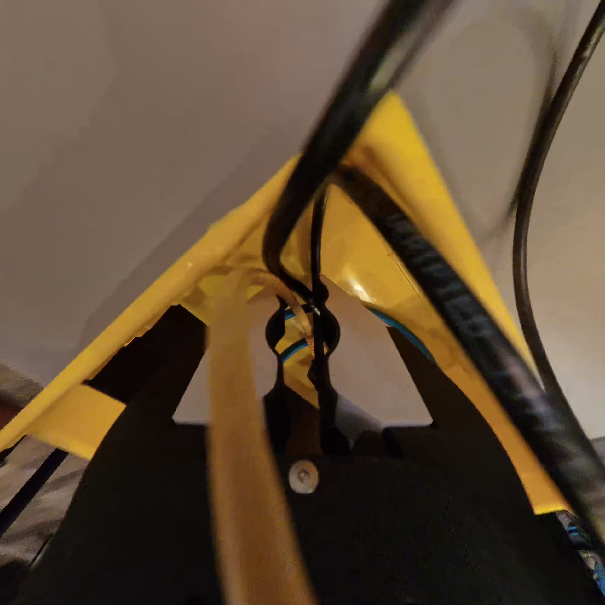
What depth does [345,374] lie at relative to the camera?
76 mm

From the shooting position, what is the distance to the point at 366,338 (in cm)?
8.9

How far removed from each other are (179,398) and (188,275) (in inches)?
1.58

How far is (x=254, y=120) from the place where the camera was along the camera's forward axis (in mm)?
120

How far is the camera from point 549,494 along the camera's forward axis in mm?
135

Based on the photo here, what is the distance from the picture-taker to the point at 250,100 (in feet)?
0.380

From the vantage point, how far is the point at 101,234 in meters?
0.153

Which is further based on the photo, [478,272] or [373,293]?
[373,293]

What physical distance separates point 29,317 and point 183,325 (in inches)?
4.98

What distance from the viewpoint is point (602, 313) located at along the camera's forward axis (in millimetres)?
173

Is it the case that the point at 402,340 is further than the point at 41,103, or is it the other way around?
the point at 41,103

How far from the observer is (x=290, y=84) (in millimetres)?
112

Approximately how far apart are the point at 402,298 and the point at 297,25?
14.6 centimetres

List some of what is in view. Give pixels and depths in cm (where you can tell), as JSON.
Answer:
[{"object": "thin black cord", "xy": [316, 262]}, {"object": "yellow bin", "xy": [360, 246], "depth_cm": 15.2}]

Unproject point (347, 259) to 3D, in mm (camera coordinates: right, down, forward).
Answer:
(28, -27, 157)

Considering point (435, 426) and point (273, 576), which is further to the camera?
point (435, 426)

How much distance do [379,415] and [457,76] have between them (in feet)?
0.464

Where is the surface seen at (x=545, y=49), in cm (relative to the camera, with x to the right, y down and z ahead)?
(9.9, -10.3, 10.4)
